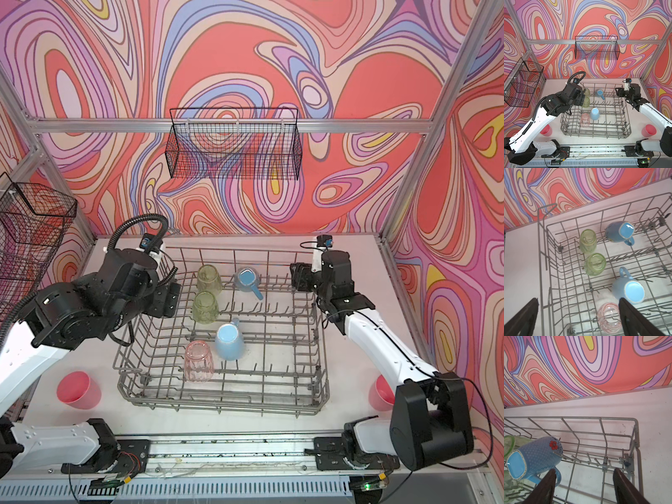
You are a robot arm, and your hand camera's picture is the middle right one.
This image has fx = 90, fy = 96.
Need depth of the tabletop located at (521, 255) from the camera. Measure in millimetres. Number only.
494
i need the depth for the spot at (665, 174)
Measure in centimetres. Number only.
66.2
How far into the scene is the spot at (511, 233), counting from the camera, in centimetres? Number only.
55.3
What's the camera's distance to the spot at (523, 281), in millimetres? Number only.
441
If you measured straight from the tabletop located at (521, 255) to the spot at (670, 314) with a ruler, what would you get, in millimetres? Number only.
713
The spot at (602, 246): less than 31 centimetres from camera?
No.
